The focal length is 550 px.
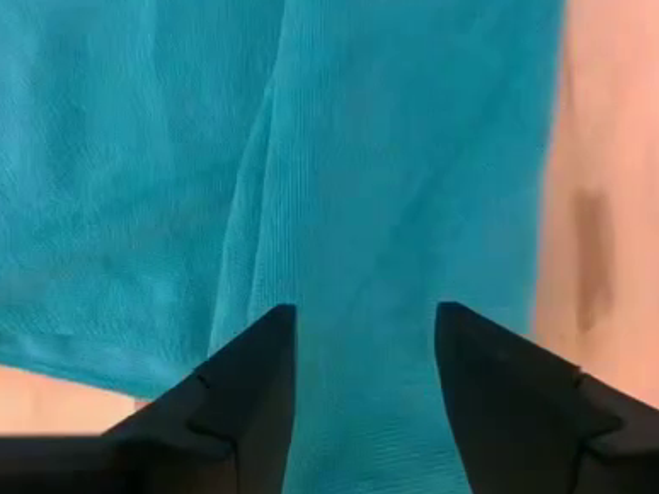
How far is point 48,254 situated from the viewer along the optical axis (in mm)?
166

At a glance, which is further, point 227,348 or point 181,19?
point 181,19

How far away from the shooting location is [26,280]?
0.547 ft

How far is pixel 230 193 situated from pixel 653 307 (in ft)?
0.41

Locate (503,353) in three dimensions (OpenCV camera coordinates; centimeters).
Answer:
(2.6, 1.6, 8.2)

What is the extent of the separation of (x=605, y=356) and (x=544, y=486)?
0.10 m

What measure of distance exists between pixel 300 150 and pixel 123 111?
0.06 m

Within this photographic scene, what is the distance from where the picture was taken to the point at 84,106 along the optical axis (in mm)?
166

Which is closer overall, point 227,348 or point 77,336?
point 227,348

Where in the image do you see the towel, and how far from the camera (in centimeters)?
(200, 128), 15.9 centimeters

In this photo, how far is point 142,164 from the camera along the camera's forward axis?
0.16 m

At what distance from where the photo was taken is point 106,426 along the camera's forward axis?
0.17 metres

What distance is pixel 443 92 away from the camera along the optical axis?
0.490 ft

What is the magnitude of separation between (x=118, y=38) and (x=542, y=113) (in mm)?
126

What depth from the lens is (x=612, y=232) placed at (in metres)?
0.16

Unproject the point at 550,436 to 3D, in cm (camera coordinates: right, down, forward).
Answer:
(2.6, 2.3, 6.6)

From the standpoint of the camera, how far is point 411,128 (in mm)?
149
